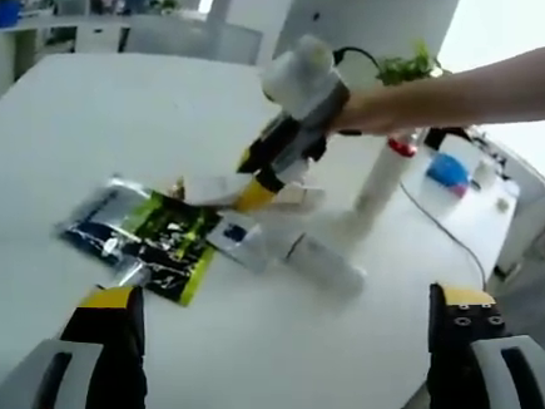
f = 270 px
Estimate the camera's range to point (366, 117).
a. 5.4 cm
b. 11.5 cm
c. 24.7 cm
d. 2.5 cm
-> c.
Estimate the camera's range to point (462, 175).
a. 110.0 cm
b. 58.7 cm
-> b.
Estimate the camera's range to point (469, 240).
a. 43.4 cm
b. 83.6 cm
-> a.
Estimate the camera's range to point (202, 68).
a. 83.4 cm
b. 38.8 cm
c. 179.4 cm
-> a.
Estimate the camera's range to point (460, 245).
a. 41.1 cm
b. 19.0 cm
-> a.
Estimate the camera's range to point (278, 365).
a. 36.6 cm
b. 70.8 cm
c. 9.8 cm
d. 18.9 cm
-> d.
